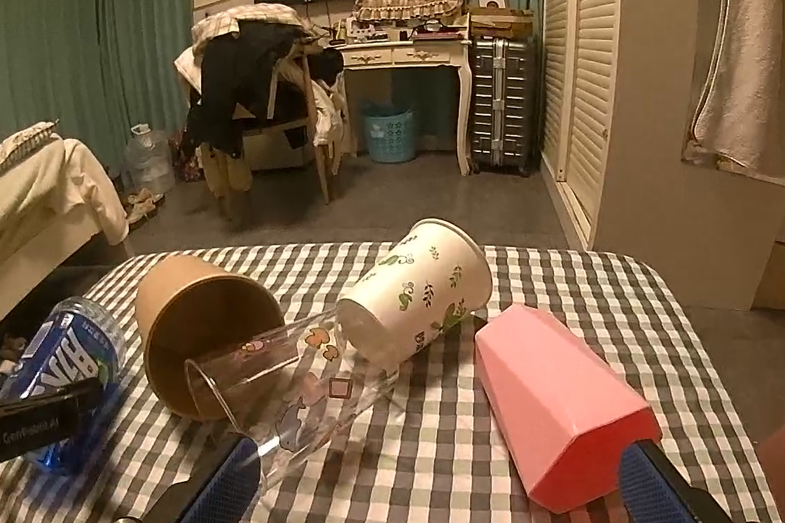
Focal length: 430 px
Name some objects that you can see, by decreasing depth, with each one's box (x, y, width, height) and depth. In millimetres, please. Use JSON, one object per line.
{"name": "blue plastic basket", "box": [363, 106, 52, 57], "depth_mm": 2228}
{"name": "black suitcase", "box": [469, 37, 70, 138], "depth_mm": 1936}
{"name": "wooden chair", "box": [178, 43, 177, 161], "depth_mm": 1831}
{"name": "white paper cup", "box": [337, 219, 155, 147], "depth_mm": 255}
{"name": "brown paper cup", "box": [135, 255, 149, 166], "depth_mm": 220}

